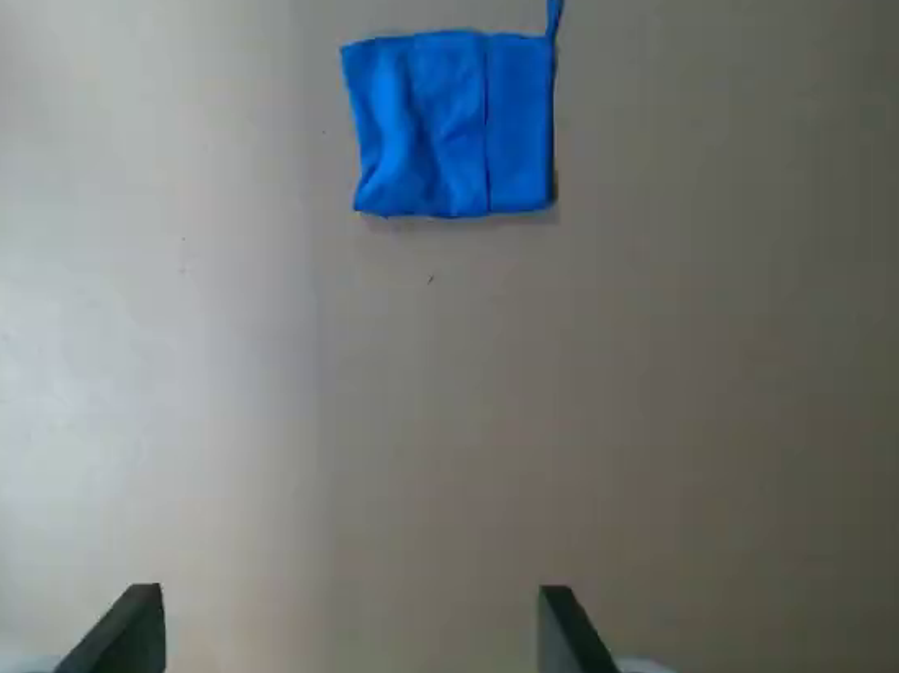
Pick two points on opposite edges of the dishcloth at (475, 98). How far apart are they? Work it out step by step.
True size ~ 17.1 cm
Edge pixels: (351, 109), (553, 92)
Size in the image = sqrt((553 - 351)**2 + (109 - 92)**2) = 203 px
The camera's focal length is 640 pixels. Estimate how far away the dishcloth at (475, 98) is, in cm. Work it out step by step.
Depth = focal length * true size / size in the image = 640 * 17.1 / 203 = 53.9 cm
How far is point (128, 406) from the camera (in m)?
0.61
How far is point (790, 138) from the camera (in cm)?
53.7
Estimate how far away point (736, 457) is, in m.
0.61
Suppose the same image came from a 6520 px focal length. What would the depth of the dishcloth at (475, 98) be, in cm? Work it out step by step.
Depth = focal length * true size / size in the image = 6520 * 17.1 / 203 = 549.2 cm
